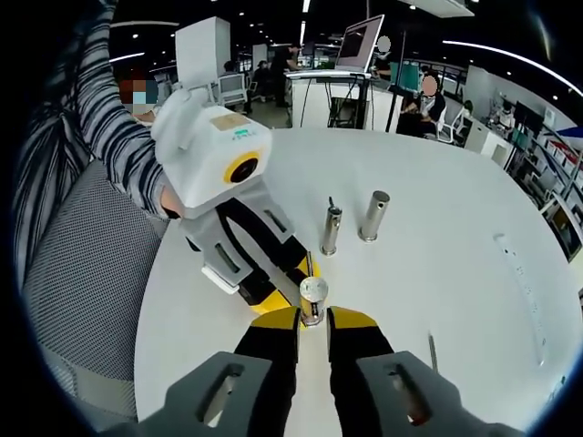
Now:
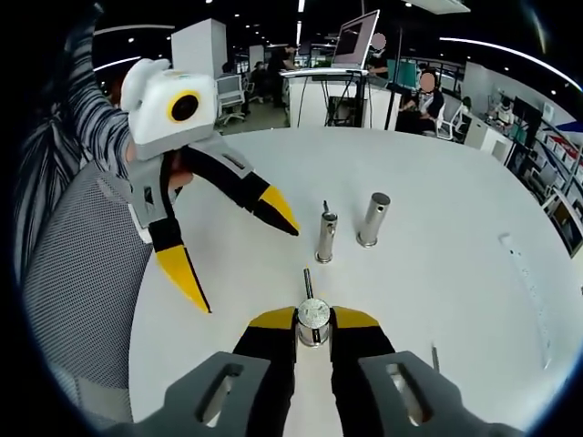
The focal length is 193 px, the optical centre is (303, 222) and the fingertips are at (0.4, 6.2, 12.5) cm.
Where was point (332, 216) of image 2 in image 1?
[337, 210]
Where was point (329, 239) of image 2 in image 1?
[334, 232]
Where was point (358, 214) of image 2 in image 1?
[360, 210]
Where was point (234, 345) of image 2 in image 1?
[236, 345]
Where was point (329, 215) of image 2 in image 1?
[334, 209]
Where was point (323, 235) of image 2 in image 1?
[329, 228]
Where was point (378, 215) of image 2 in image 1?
[378, 212]
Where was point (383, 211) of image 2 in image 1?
[383, 208]
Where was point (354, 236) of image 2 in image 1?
[356, 231]
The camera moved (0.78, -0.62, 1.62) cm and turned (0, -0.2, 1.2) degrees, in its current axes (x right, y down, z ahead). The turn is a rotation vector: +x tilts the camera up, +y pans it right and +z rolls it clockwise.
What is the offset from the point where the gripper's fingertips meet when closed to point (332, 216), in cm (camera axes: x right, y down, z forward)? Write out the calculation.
Same point in image 1: (337, 210)
Lens distortion: small
Without the rotation = (337, 210) rotated by (0, 0.2, -1.2) degrees = (337, 209)
Disparity in y = 209 − 216 = -7 px, too small to triangulate
Depth ≈ 16.3 cm
Right of the camera = (x − centre x) × depth ÷ focal length = (332 − 303) × 16.3 ÷ 193 = 2.4 cm
Down from the camera = (y − centre y) × depth ÷ focal length = (216 − 222) × 16.3 ÷ 193 = -0.5 cm
Offset = (right, down, depth) − fingertips = (2.4, -0.5, 16.3) − (0.4, 6.2, 12.5) = (2.0, -6.7, 3.8) cm
Would the fingertips close on that exact spot? no
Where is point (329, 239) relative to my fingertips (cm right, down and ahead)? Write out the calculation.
Same point in image 1: (334, 232)
Lens distortion: small
Without the rotation = (334, 232) rotated by (0, 0.2, -1.2) degrees = (335, 231)
Disparity in y = 231 − 239 = -8 px, too small to triangulate
Depth ≈ 17.8 cm
Right of the camera = (x − centre x) × depth ÷ focal length = (329 − 303) × 17.8 ÷ 193 = 2.4 cm
Down from the camera = (y − centre y) × depth ÷ focal length = (239 − 222) × 17.8 ÷ 193 = 1.6 cm
Offset = (right, down, depth) − fingertips = (2.4, 1.6, 17.8) − (0.4, 6.2, 12.5) = (2.0, -4.6, 5.3) cm
Would the fingertips close on that exact spot? no
